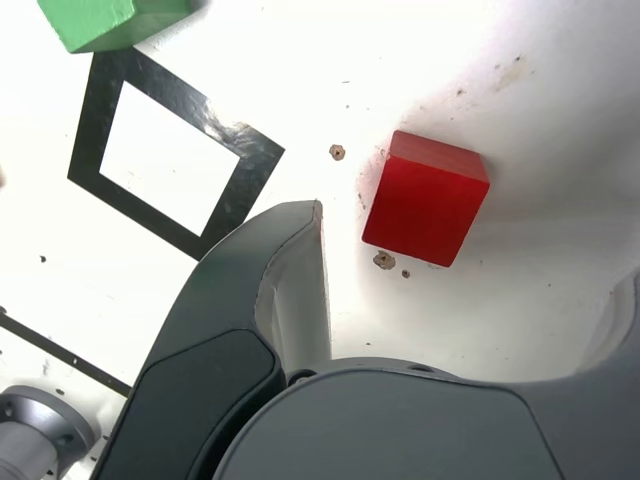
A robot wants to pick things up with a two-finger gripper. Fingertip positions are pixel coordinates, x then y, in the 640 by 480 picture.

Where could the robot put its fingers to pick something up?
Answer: [[356, 168], [487, 205]]

